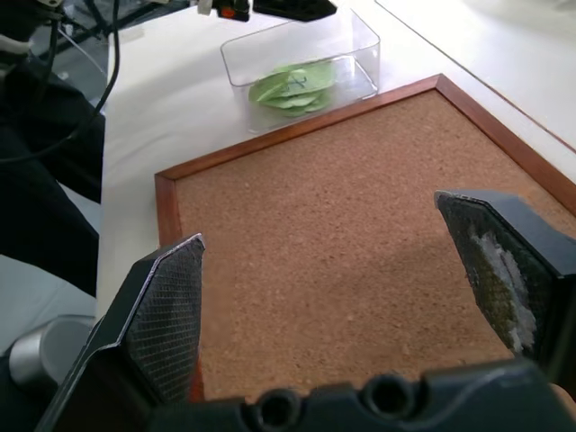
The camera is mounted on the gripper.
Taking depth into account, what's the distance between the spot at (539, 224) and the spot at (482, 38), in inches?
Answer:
17.0 inches
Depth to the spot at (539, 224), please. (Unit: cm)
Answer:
6.7 centimetres
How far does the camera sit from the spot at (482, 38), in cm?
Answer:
40.3 centimetres
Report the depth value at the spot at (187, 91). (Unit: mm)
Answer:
458 millimetres
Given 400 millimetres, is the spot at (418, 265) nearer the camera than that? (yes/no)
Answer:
yes
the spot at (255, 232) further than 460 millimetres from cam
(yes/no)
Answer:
no
